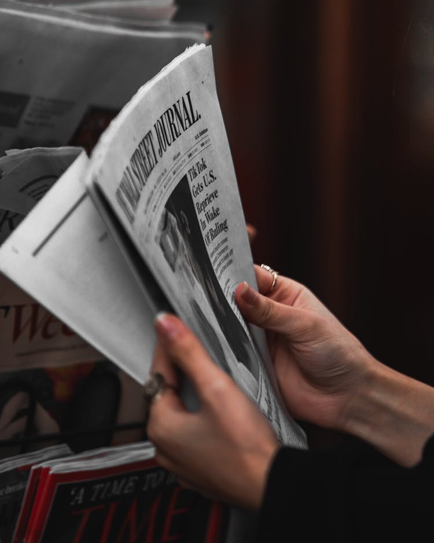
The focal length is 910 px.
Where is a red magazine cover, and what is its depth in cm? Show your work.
Location: (121, 507)
Opposite edges: (35, 500), (225, 514)
Size in the image = √((225 - 35)² + (514 - 500)²) = 191 px
Actual size ≈ 17.9 cm
Depth = focal length × actual size / size in the image = 910 × 17.9 / 191 = 85.3 cm
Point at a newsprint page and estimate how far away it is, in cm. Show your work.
Location: (186, 215)
Opposite edges: (146, 84), (282, 440)
Size in the image = √((282 - 146)² + (440 - 84)²) = 381 px
Actual size ≈ 31.0 cm
Depth = focal length × actual size / size in the image = 910 × 31.0 / 381 = 74.0 cm
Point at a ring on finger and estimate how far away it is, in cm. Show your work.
Location: (155, 386)
Opposite edges: (144, 397), (164, 378)
Size in the image = √((164 - 144)² + (397 - 378)²) = 28 px
Actual size ≈ 2.0 cm
Depth = focal length × actual size / size in the image = 910 × 2.0 / 28 = 65.0 cm
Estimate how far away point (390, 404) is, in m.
0.900
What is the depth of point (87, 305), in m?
0.662
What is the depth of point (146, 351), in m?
0.688
